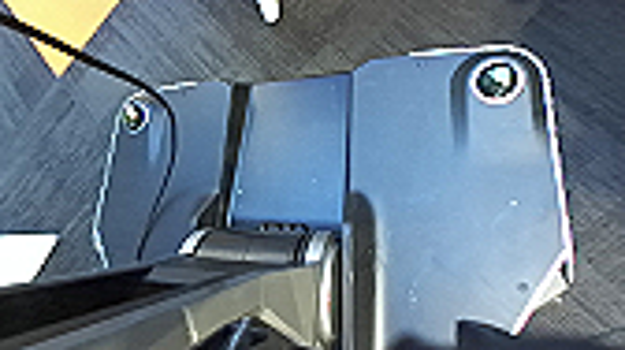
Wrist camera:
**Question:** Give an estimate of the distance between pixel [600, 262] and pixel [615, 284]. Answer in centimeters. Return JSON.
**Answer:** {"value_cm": 3.7}

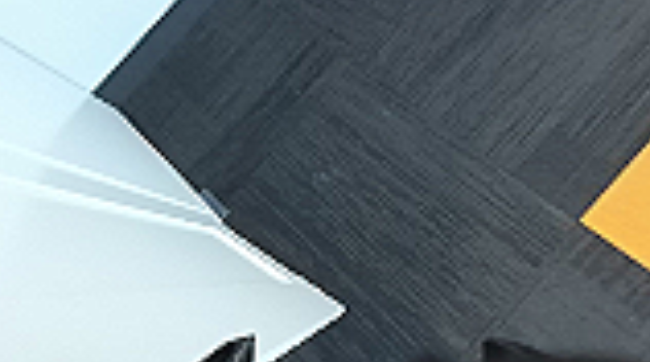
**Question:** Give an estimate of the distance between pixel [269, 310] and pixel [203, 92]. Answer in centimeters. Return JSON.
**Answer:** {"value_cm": 75.1}

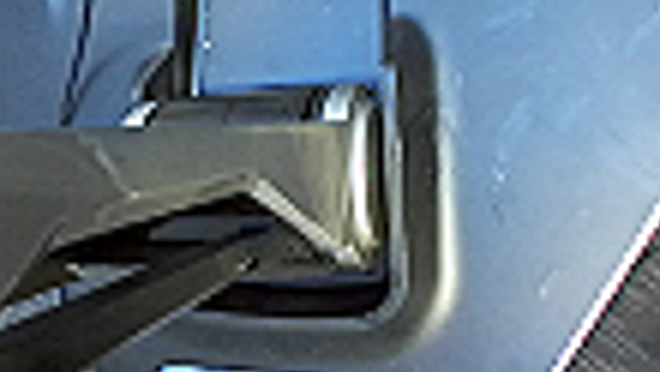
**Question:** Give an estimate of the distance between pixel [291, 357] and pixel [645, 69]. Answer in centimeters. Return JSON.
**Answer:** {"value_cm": 32.7}

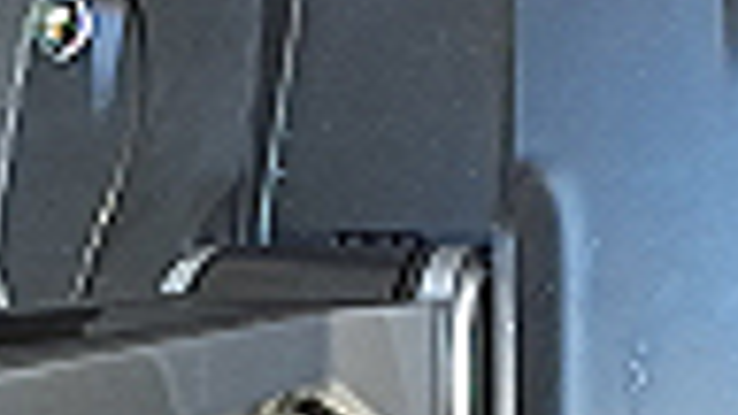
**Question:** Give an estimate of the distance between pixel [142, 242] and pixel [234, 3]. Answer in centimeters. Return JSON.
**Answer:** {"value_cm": 19.0}

